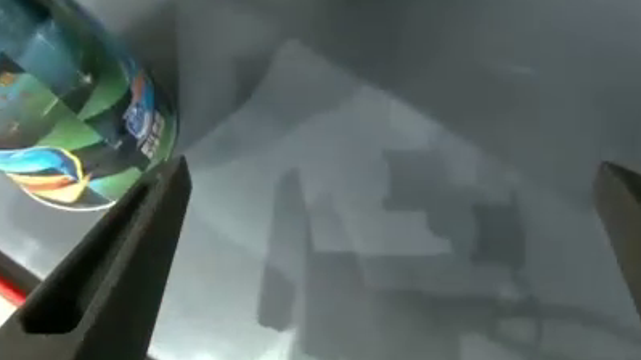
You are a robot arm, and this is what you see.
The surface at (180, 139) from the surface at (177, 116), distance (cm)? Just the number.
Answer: 1.0
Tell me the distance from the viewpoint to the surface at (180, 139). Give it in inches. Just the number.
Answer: 9.1
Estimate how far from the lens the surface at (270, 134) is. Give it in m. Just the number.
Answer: 0.232
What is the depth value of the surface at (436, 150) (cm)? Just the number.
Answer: 22.7
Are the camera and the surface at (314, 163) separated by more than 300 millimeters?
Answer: no
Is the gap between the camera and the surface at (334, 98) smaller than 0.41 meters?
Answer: yes
